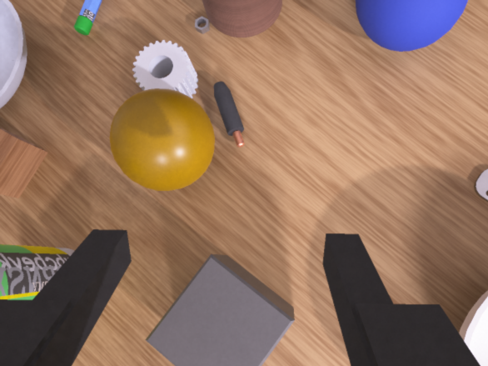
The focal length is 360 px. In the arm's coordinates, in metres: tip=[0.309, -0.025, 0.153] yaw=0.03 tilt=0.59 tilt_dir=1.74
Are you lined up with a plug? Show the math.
Plug: at (229, 112)
Going straight down, the gripper lands at: (255, 252)
Error right in the image: about -0.019 m
Error up in the image: about 0.092 m
Image right, in the arm's axes = (cos(yaw), sin(yaw)) = (cos(0.03), sin(0.03)) = (1.000, 0.030)
Image up, in the arm's axes = (-sin(yaw), cos(yaw)) = (-0.030, 1.000)
Move = error right * image right + error up * image up = -0.019 * (1.000, 0.030) + 0.092 * (-0.030, 1.000) = (-0.022, 0.091) m
New position = tip + move = (0.309, -0.025) + (-0.022, 0.091) = (0.287, 0.066) m
Length of the move = sqrt((-0.022)^2 + 0.091^2) = 0.094 m
Lined up (within 0.02 m)? 0.094 >= 0.02, so no
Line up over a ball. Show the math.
Ball: at (161, 139)
Going straight down, the gripper lands at: (255, 252)
Error right in the image: about -0.046 m
Error up in the image: about 0.056 m
Image right, in the arm's axes = (cos(yaw), sin(yaw)) = (cos(0.03), sin(0.03)) = (1.000, 0.030)
Image up, in the arm's axes = (-sin(yaw), cos(yaw)) = (-0.030, 1.000)
Move = error right * image right + error up * image up = -0.046 * (1.000, 0.030) + 0.056 * (-0.030, 1.000) = (-0.048, 0.055) m
New position = tip + move = (0.309, -0.025) + (-0.048, 0.055) = (0.261, 0.030) m
Length of the move = sqrt((-0.048)^2 + 0.055^2) = 0.073 m
Already lined up (within 0.02 m)? 0.073 >= 0.02, so no
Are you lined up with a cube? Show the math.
Cube: at (222, 326)
Going straight down, the gripper lands at: (255, 252)
Error right in the image: about -0.011 m
Error up in the image: about -0.038 m
Image right, in the arm's axes = (cos(yaw), sin(yaw)) = (cos(0.03), sin(0.03)) = (1.000, 0.030)
Image up, in the arm's axes = (-sin(yaw), cos(yaw)) = (-0.030, 1.000)
Move = error right * image right + error up * image up = -0.011 * (1.000, 0.030) + (-0.038) * (-0.030, 1.000) = (-0.010, -0.038) m
New position = tip + move = (0.309, -0.025) + (-0.010, -0.038) = (0.299, -0.063) m
Length of the move = sqrt((-0.010)^2 + (-0.038)^2) = 0.039 m
Lined up (within 0.02 m)? 0.039 >= 0.02, so no
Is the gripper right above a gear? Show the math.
Gear: at (162, 65)
Going straight down, the gripper lands at: (255, 252)
Error right in the image: about -0.066 m
Error up in the image: about 0.126 m
Image right, in the arm's axes = (cos(yaw), sin(yaw)) = (cos(0.03), sin(0.03)) = (1.000, 0.030)
Image up, in the arm's axes = (-sin(yaw), cos(yaw)) = (-0.030, 1.000)
Move = error right * image right + error up * image up = -0.066 * (1.000, 0.030) + 0.126 * (-0.030, 1.000) = (-0.070, 0.124) m
New position = tip + move = (0.309, -0.025) + (-0.070, 0.124) = (0.239, 0.099) m
Length of the move = sqrt((-0.070)^2 + 0.124^2) = 0.142 m
Lined up (within 0.02 m)? 0.142 >= 0.02, so no
